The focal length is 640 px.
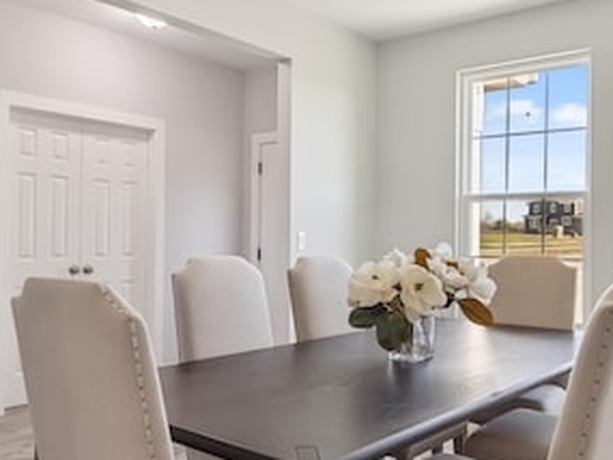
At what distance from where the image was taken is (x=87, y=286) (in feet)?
3.64

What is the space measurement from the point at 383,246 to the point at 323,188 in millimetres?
751

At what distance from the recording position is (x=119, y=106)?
437 centimetres

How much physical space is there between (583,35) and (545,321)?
75.2 inches

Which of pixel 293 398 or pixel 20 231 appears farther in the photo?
pixel 20 231

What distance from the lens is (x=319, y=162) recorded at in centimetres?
418

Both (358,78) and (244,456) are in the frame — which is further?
(358,78)

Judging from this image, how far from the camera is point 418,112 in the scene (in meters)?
4.54

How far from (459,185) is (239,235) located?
190 centimetres

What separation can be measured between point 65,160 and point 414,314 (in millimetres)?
3028

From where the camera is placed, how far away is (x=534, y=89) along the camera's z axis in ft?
13.6

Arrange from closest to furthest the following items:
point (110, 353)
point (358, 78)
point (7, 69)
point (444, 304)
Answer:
point (110, 353)
point (444, 304)
point (7, 69)
point (358, 78)

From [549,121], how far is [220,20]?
83.9 inches

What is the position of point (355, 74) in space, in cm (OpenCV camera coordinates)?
(33, -109, 453)

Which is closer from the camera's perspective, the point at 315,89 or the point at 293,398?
the point at 293,398

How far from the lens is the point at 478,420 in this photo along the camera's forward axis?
2.52 meters

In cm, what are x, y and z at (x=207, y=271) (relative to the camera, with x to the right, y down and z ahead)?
(-35, 15, 222)

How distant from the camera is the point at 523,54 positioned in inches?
162

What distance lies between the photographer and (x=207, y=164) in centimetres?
504

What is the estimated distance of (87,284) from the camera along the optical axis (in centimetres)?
111

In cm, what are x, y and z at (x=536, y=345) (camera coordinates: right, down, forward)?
(83, 42, 238)

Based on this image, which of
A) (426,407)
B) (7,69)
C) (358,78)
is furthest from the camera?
(358,78)

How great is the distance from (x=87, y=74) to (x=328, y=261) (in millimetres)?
2394
